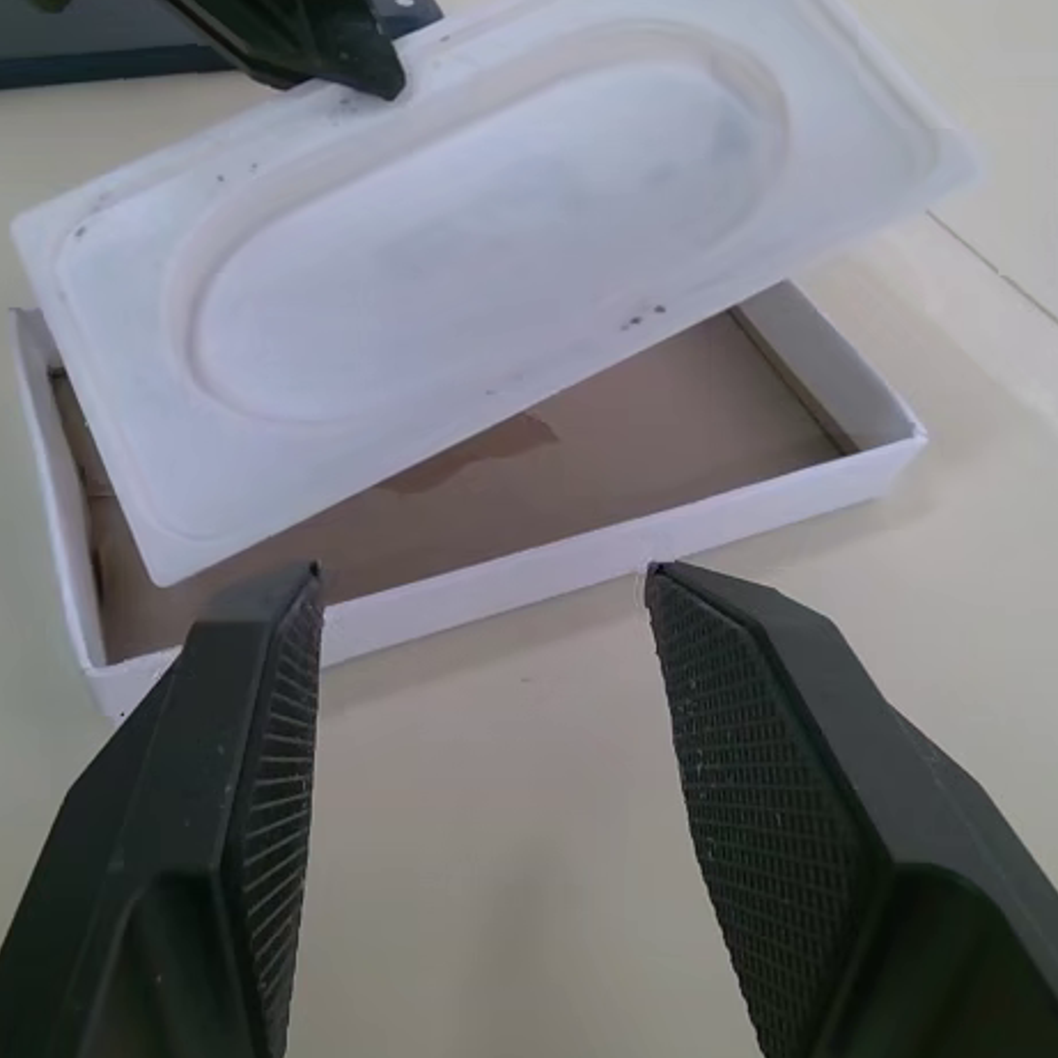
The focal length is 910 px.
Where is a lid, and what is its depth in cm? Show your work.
Position in the image: (338, 281)
Edge pixels: (82, 406), (862, 30)
Apparent size = √((862 - 82)² + (406 - 30)²) = 866 px
True size ≈ 16.8 cm
Distance from the camera = focal length × true size / apparent size = 910 × 16.8 / 866 = 17.7 cm
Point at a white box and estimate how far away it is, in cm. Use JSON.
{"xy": [797, 372], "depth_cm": 22.3}
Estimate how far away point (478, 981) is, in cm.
10.9
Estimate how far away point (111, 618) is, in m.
0.175
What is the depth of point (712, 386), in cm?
22.1
